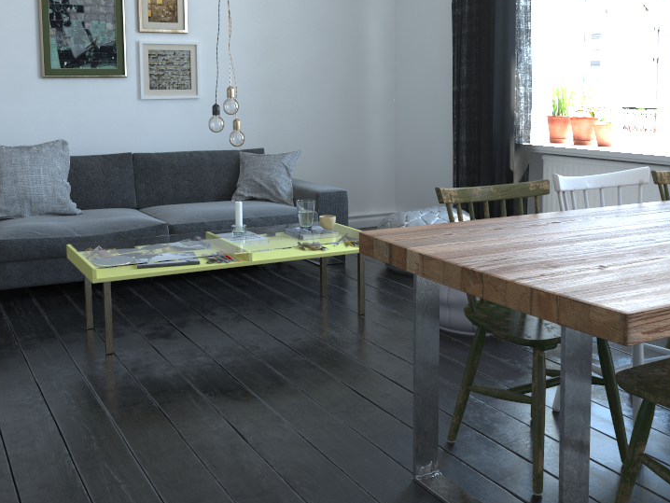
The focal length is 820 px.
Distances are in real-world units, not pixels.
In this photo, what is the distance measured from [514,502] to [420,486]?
0.88ft

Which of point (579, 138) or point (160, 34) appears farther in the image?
point (160, 34)

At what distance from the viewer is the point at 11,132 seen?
538 cm

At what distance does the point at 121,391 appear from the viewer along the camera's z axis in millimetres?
3179

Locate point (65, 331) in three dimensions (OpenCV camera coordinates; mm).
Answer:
(-1269, 373, 3953)

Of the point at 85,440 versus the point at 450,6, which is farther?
the point at 450,6

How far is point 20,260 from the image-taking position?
446 centimetres

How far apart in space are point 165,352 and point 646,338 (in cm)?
248

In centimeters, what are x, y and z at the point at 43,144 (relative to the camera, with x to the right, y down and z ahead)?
(-181, -67, 510)

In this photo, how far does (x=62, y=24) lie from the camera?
212 inches

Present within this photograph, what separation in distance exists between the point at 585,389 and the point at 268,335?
2.18 meters

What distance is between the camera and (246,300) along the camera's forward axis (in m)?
4.47

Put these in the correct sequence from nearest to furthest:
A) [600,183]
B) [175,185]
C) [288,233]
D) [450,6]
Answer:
[600,183], [175,185], [450,6], [288,233]

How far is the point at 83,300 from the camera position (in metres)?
4.52

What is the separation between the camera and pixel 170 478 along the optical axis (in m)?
2.49

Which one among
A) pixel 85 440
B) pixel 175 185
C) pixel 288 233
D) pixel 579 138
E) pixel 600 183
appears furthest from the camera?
pixel 288 233

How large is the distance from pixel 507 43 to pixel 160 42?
2401mm

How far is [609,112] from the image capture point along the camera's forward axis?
17.3 feet

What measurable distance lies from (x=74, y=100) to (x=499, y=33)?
2.87m

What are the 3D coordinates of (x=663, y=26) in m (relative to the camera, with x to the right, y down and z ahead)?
(1.97, -1.35, 4.79)

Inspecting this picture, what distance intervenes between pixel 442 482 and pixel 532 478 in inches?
10.7

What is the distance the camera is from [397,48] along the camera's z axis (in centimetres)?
656

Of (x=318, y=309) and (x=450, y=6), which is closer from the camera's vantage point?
(x=318, y=309)
